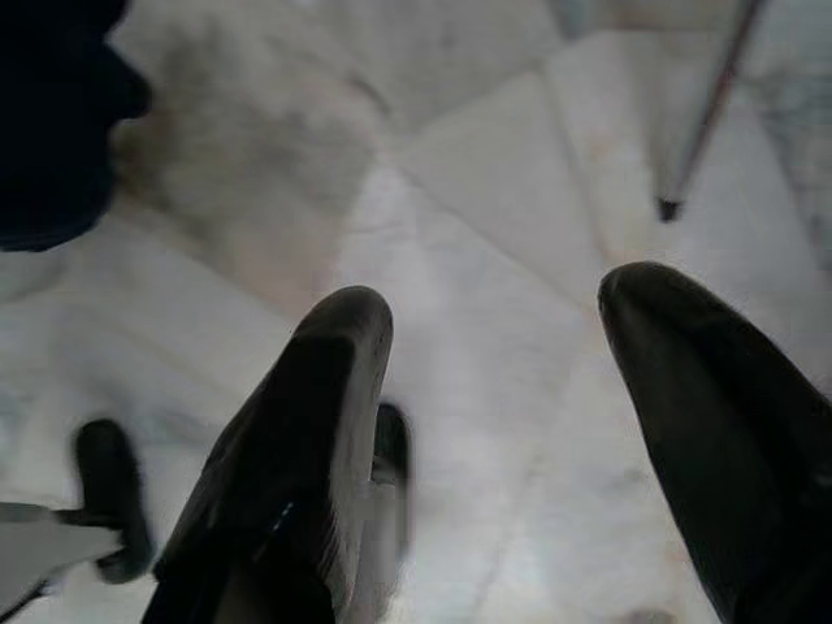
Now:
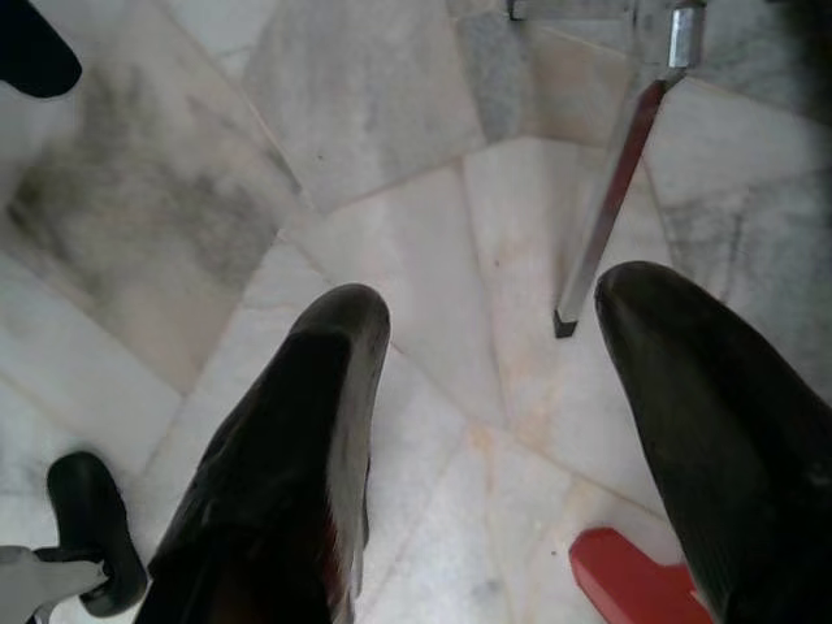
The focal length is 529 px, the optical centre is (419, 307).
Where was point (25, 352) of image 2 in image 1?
[142, 306]
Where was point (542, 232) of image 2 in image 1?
[632, 121]
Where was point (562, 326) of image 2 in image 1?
[668, 209]
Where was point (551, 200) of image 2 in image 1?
[636, 89]
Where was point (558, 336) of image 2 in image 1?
[664, 220]
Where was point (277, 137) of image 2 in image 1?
[359, 63]
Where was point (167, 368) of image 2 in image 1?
[282, 303]
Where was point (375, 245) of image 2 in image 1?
[469, 155]
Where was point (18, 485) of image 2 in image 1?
[154, 435]
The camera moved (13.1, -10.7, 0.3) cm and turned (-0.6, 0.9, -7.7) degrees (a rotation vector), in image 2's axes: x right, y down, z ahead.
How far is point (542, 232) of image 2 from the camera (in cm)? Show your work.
In image 1: (632, 121)
Lens distortion: small
With the camera's turn undone = (632, 121) rotated by (0.6, -0.9, 7.7) degrees = (646, 146)
Shift in x = 646 − 542 = 104 px
Pixels from centre = 646 − 419 = 227 px
Depth = (focal length × move right − pixels from centre × move ahead) ÷ shift = (529 × 13.1 − 227 × 0.3) ÷ 104 = (6929.9 − 68.1) ÷ 104 = 6861.8 ÷ 104 = 66.0 cm
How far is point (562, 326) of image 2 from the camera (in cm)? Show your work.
In image 1: (668, 209)
Lens distortion: small
With the camera's turn undone = (668, 209) rotated by (0.6, -0.9, 7.7) degrees = (670, 238)
Shift in x = 670 − 562 = 108 px
Pixels from centre = 670 − 419 = 251 px
Depth = (focal length × move right − pixels from centre × move ahead) ÷ shift = (529 × 13.1 − 251 × 0.3) ÷ 108 = (6929.9 − 75.3) ÷ 108 = 6854.6 ÷ 108 = 63.5 cm
